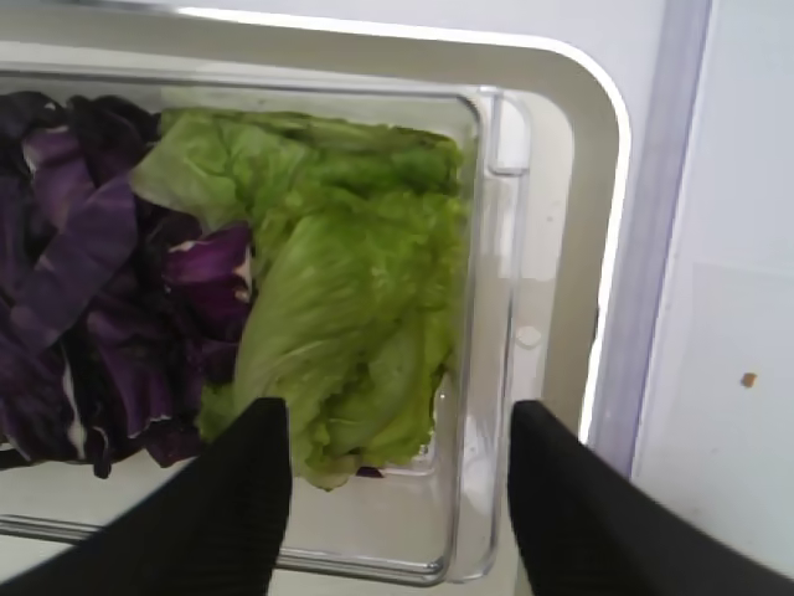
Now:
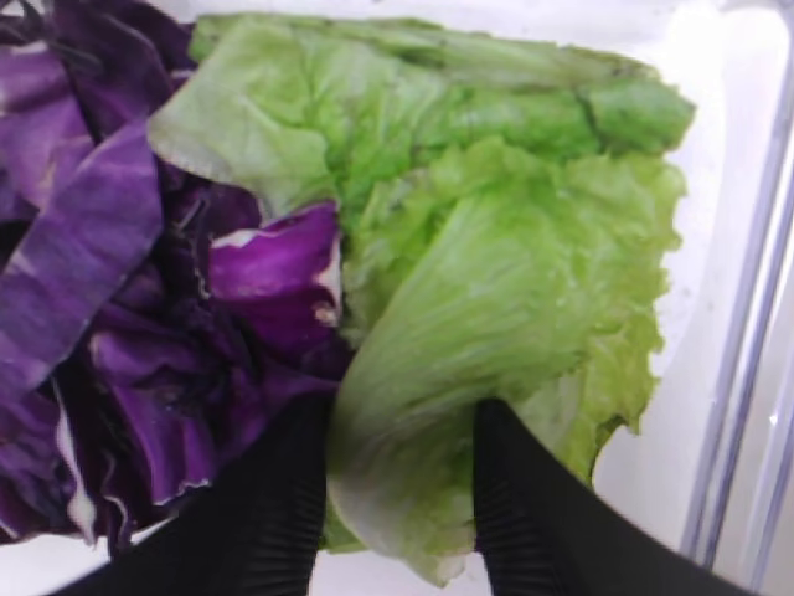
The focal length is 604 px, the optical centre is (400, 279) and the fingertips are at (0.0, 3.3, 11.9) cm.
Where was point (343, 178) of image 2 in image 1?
[250, 206]
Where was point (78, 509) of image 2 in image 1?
[74, 433]
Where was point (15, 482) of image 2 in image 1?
[30, 422]
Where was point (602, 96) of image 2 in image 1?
[397, 157]
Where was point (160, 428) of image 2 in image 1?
[132, 378]
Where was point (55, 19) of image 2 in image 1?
[73, 111]
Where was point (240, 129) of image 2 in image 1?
[184, 177]
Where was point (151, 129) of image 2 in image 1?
[131, 178]
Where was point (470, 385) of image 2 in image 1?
[323, 338]
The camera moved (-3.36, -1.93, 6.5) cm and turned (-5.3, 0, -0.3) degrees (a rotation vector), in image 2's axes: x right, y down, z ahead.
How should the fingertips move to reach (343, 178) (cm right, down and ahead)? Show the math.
Match in image 1: (250, 206)
Lens distortion: small
Without the rotation = (250, 206) rotated by (5.3, 0, 0.3) degrees = (248, 148)
Disparity in x = 248 - 343 = -95 px
Pixels from centre = 248 - 400 = -152 px
Depth = (focal length * move right - pixels from centre * move ahead) / disparity = (604 * (-3.36) - (-152) * 6.5) / (-95) = (-2029.44 - (-988)) / (-95) = -1041.44 / (-95) = 11.0 cm
Right of the camera = (x - centre x) * depth / focal length = (343 - 400) * 11.0 / 604 = -1.0 cm
Down from the camera = (y - centre y) * depth / focal length = (178 - 279) * 11.0 / 604 = -1.8 cm
Offset = (right, down, depth) - fingertips = (-1.0, -1.8, 11.0) - (0.0, 3.3, 11.9) = (-1.0, -5.1, -0.9) cm
Would closing now pinch that exact spot? no
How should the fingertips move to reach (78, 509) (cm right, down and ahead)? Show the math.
Match in image 1: (74, 433)
Lens distortion: small
Without the rotation = (74, 433) rotated by (5.3, 0, 0.3) degrees = (79, 373)
Disparity in y = 373 - 509 = -136 px
Pixels from centre = 373 - 279 = 94 px
Depth = (focal length * move down - pixels from centre * move ahead) / disparity = (604 * (-1.93) - 94 * 6.5) / (-136) = (-1165.72 - 611) / (-136) = -1776.72 / (-136) = 13.1 cm
Right of the camera = (x - centre x) * depth / focal length = (78 - 400) * 13.1 / 604 = -7.0 cm
Down from the camera = (y - centre y) * depth / focal length = (509 - 279) * 13.1 / 604 = 5.0 cm
Offset = (right, down, depth) - fingertips = (-7.0, 5.0, 13.1) - (0.0, 3.3, 11.9) = (-7.0, 1.7, 1.2) cm
Would closing now pinch that exact spot? no
